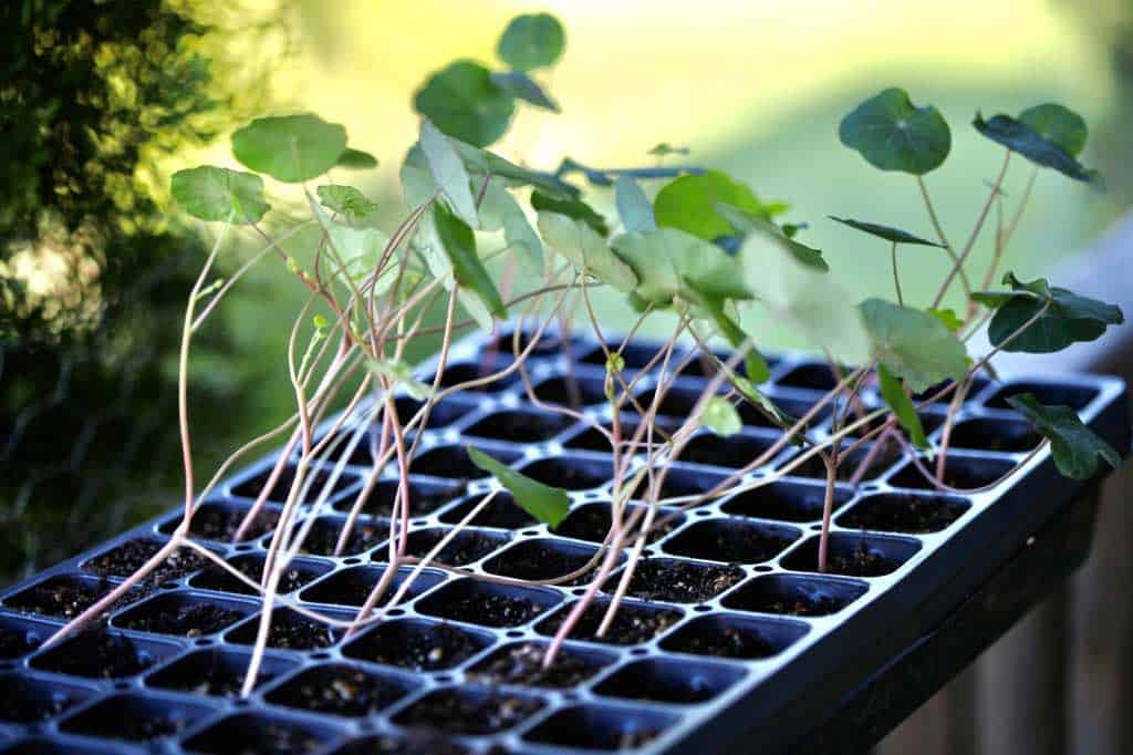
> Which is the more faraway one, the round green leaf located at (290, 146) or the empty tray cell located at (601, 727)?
the round green leaf
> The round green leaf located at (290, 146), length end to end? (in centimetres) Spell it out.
four centimetres
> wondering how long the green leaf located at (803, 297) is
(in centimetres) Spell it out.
five centimetres
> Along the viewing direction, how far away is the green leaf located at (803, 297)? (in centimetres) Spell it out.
fifty-four centimetres
